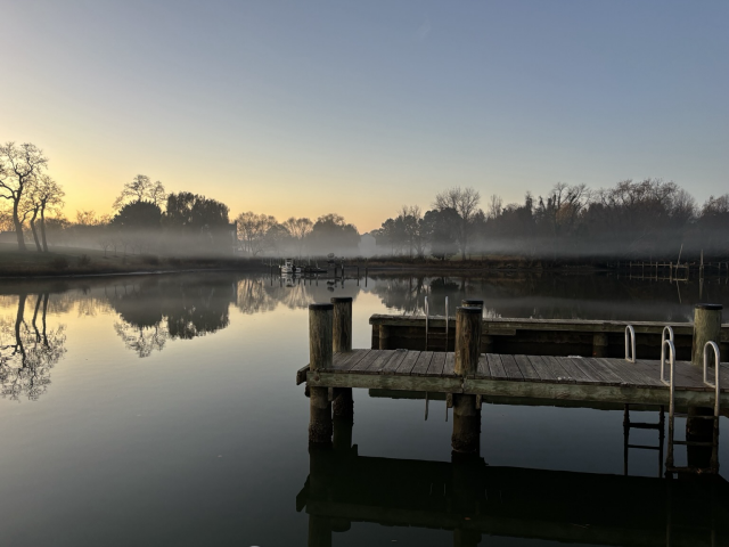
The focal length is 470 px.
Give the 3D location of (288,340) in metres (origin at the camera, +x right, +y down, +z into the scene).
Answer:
(-3.40, 2.99, 21.31)

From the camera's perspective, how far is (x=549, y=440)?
986 centimetres

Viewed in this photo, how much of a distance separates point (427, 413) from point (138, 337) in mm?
15731

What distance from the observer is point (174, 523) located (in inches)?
266

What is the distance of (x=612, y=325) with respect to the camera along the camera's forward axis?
14000 millimetres

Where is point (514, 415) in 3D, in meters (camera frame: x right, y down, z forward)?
(3.58, 3.39, 11.34)

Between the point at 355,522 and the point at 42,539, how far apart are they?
4254 millimetres

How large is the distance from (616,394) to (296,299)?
35541 mm

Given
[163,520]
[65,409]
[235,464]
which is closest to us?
[163,520]

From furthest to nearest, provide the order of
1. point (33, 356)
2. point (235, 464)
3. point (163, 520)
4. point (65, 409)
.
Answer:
1. point (33, 356)
2. point (65, 409)
3. point (235, 464)
4. point (163, 520)

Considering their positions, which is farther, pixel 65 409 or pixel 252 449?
pixel 65 409

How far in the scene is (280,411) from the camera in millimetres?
11500

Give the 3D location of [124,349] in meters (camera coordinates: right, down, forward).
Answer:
(-9.60, 3.03, 19.00)

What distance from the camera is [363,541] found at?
6.61 meters

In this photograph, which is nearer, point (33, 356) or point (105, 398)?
point (105, 398)

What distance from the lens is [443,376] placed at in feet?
27.8

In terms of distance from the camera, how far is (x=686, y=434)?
964cm

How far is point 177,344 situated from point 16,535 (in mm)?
14116

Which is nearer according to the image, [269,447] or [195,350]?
[269,447]

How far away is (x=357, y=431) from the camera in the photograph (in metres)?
10.5

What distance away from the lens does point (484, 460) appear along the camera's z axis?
891cm

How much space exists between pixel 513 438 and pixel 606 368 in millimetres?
2396

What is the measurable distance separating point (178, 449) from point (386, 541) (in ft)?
15.6
